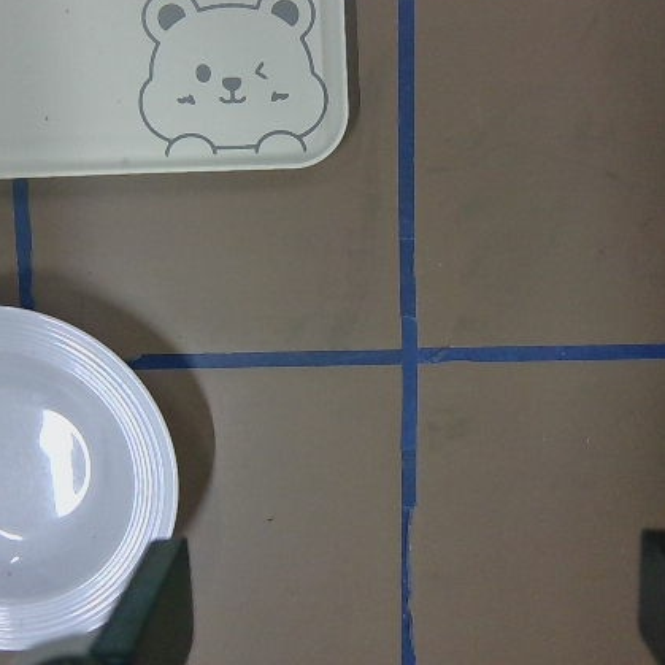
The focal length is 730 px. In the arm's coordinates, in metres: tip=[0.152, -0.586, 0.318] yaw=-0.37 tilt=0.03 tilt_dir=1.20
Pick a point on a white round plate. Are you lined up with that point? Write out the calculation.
White round plate: pixel (11, 486)
Where the gripper would land: (376, 342)
Offset right in the image ≈ -0.239 m
Offset up in the image ≈ -0.092 m
Image right, in the arm's axes = (cos(yaw), sin(yaw)) = (cos(-0.37), sin(-0.37)) = (0.932, -0.362)
Image up, in the arm's axes = (-sin(yaw), cos(yaw)) = (0.362, 0.932)
Move = offset right * image right + offset up * image up = -0.239 * (0.932, -0.362) + (-0.092) * (0.362, 0.932) = (-0.256, 0.001) m
Goal = tip + move = (0.152, -0.586) + (-0.256, 0.001) = (-0.104, -0.585) m
Distance to move = sqrt((-0.256)^2 + 0.001^2) = 0.256 m
Lined up (within 0.02 m)? 0.256 >= 0.02, so no
